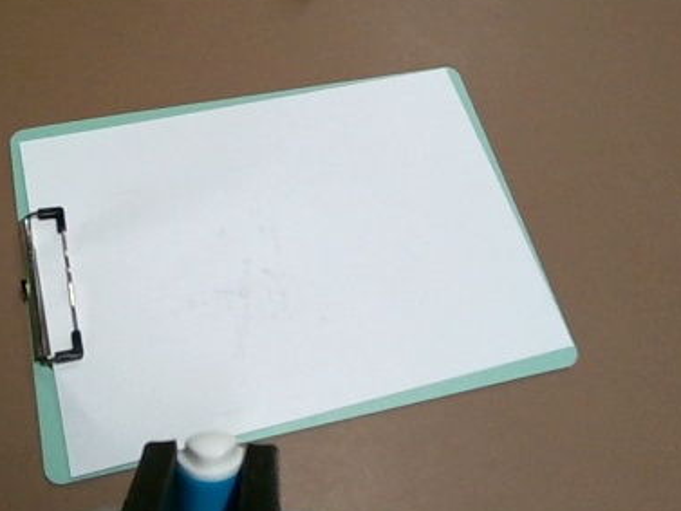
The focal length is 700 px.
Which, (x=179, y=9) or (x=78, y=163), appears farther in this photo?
(x=179, y=9)

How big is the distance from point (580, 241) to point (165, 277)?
26.6 cm

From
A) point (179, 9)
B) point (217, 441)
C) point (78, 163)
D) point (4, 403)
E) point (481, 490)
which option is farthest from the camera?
point (179, 9)

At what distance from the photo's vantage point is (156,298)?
1.306 ft

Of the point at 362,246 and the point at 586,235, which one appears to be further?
the point at 586,235

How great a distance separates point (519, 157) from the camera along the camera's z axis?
488 mm

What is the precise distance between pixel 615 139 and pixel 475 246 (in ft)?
0.47

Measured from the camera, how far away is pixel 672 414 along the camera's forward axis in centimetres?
43.1

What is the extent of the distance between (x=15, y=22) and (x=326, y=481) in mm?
368

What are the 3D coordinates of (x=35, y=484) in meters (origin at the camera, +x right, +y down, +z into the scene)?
(-0.158, 0.119, 0.348)

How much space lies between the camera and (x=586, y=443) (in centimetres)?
41.4

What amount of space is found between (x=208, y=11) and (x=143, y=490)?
427 mm

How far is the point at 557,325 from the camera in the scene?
0.44 m

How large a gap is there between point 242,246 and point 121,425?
0.13 meters

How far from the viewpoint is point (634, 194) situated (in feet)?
1.62

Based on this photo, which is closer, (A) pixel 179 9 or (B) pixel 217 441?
(B) pixel 217 441

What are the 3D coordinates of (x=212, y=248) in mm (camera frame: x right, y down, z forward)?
(-78, -4, 418)

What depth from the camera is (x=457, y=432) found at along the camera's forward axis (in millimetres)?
402

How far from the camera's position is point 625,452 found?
0.42m

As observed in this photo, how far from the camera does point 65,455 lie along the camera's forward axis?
1.166 ft

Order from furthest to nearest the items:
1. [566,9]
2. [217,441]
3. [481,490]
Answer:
[566,9]
[481,490]
[217,441]

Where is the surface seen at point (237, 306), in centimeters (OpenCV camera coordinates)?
(-6.1, 2.9, 40.6)

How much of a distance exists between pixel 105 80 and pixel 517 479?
1.165ft
